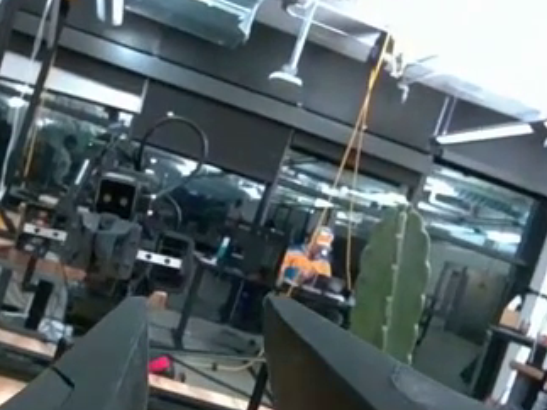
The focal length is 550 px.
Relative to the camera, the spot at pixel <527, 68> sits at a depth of 447.6 cm.
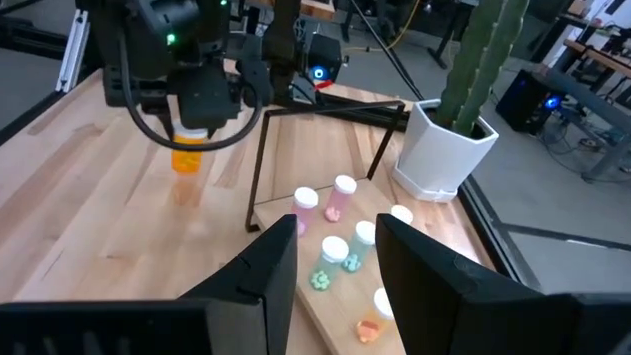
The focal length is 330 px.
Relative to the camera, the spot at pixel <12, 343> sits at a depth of 3.5 cm.
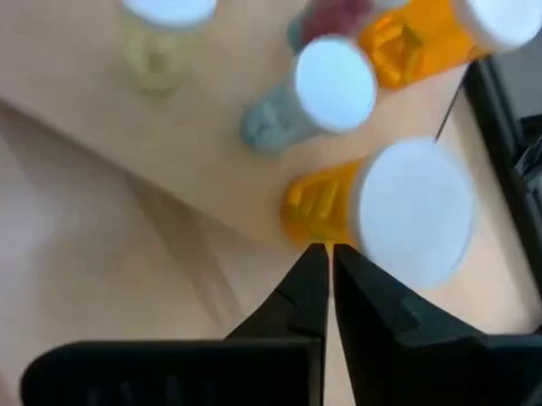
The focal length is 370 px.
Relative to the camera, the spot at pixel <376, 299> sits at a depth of 7.1 cm.
